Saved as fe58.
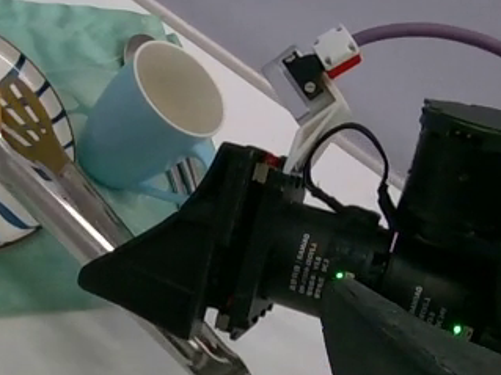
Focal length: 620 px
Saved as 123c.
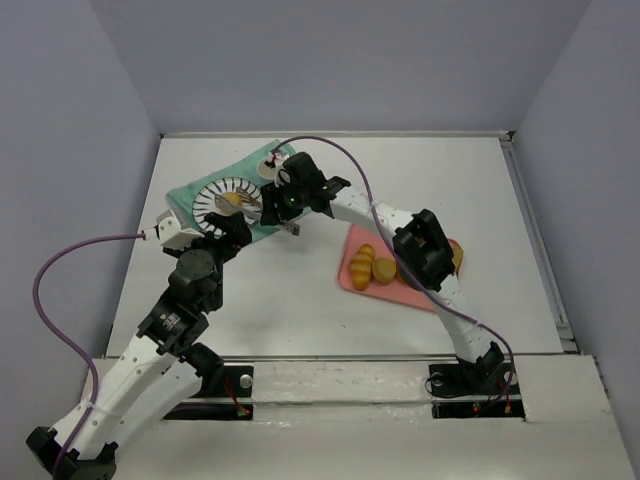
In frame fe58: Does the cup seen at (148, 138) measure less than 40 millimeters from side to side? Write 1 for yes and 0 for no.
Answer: 0
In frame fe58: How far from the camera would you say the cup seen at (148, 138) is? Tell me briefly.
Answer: I'd say 431 millimeters.
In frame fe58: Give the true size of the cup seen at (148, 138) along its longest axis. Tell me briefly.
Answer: Somewhere around 119 millimeters.
